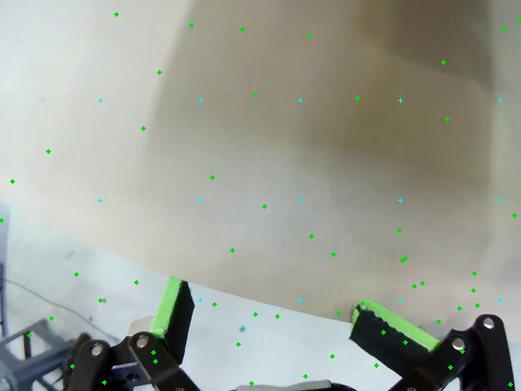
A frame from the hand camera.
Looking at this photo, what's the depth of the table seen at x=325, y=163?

0.129 metres

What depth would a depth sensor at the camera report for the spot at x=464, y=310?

0.118 metres

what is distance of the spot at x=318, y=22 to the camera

0.131 metres

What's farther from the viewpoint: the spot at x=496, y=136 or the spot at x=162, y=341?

The spot at x=496, y=136

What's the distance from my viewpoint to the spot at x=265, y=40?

0.134 metres

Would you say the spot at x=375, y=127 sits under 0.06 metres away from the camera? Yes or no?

No

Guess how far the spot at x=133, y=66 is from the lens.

0.144 metres

